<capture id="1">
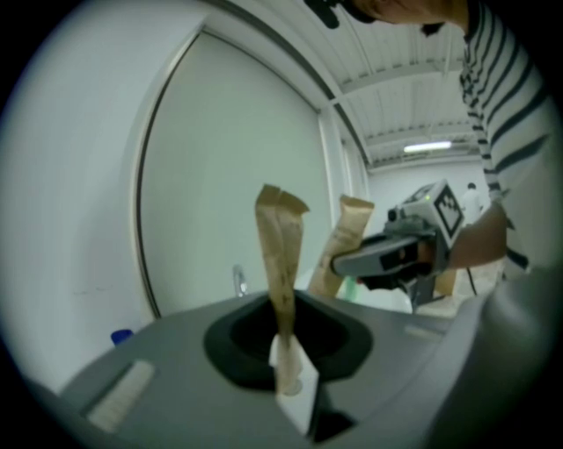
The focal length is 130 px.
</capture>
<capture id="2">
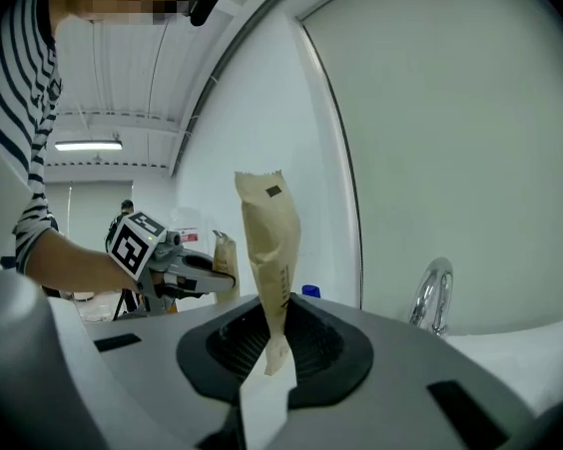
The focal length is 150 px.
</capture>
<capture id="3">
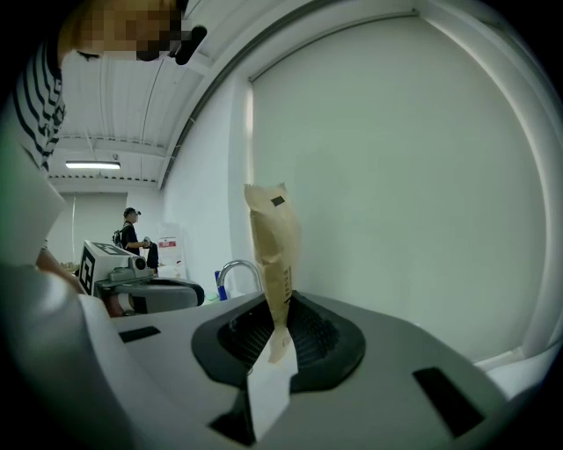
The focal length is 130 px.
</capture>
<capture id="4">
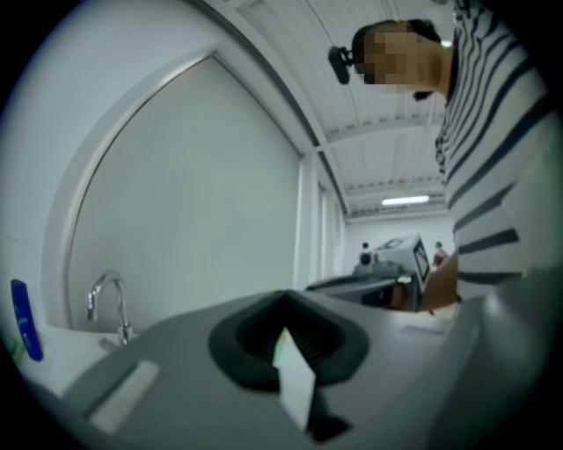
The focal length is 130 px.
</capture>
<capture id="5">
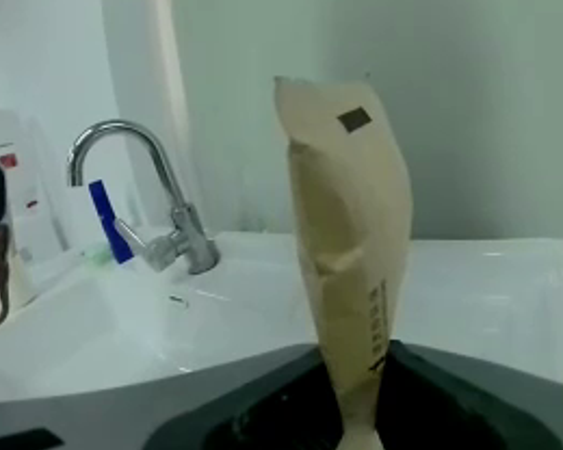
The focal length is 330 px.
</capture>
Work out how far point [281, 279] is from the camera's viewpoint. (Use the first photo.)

8.4 centimetres

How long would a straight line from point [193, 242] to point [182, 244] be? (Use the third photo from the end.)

39.4 centimetres

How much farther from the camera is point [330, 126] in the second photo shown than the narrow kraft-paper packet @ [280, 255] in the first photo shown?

38.3 centimetres

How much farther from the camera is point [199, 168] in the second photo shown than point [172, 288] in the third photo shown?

125.9 centimetres

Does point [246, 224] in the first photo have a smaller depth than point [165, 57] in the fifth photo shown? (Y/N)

Y

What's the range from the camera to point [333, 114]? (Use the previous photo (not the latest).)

134.9 centimetres

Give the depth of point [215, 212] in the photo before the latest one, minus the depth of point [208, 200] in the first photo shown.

18.5 centimetres

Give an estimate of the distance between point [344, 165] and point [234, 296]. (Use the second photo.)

51.1 centimetres

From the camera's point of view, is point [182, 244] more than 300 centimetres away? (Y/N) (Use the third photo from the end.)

N

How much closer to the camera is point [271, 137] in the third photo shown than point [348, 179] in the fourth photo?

188.1 centimetres

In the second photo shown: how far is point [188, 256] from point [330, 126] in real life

57.9 centimetres

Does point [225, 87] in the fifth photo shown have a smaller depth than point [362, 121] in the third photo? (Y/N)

N

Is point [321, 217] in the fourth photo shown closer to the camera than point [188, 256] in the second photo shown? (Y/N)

N

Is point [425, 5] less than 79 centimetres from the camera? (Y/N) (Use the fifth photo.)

Y

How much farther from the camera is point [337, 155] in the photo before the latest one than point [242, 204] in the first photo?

144.1 centimetres

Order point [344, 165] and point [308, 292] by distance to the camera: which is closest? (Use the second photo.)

Point [308, 292]

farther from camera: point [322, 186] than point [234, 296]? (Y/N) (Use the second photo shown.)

Y

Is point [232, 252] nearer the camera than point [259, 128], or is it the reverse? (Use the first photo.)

Point [232, 252]

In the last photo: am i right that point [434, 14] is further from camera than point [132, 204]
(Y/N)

N

